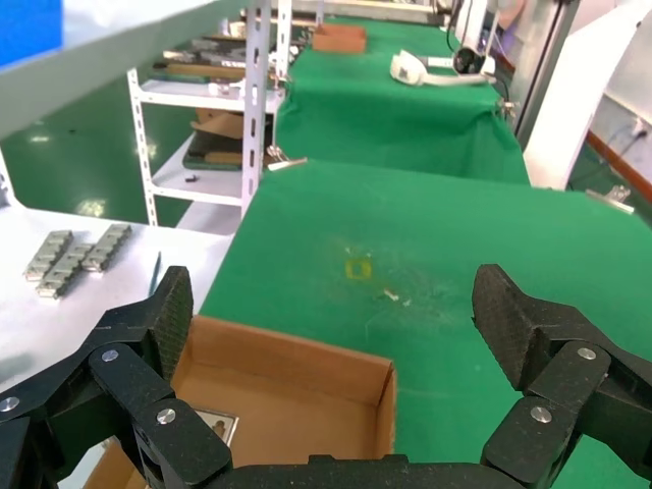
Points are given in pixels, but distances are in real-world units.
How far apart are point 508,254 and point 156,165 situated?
83.94 inches

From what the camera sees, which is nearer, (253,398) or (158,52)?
(158,52)

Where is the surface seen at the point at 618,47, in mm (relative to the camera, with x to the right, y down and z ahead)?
(963, -650, 1514)

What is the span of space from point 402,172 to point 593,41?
1.20 m

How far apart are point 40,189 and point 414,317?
2.20 m

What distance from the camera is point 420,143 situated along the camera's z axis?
4.160 ft

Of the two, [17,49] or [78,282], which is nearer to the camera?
[17,49]

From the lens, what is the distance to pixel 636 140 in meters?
2.89

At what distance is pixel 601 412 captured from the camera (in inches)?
4.00

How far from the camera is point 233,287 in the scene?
496mm

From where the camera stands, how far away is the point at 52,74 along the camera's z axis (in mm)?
193

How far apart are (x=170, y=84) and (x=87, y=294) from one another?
40.70 inches

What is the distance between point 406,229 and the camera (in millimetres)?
632

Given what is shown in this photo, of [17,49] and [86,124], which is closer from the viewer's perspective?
[17,49]

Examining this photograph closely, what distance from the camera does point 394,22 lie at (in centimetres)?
211.9

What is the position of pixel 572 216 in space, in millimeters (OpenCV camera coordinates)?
(381, -43, 708)

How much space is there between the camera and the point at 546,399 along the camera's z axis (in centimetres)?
9.1

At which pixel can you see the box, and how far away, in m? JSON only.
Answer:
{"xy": [296, 392], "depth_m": 0.387}
